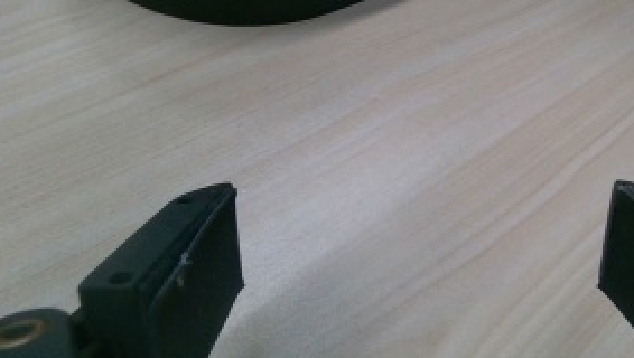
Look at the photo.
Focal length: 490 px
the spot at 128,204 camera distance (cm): 15
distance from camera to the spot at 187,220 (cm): 8
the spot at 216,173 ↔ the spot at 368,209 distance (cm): 5
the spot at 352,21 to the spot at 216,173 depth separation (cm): 4
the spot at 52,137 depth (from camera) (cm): 16
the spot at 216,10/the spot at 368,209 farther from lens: spot at 216,10
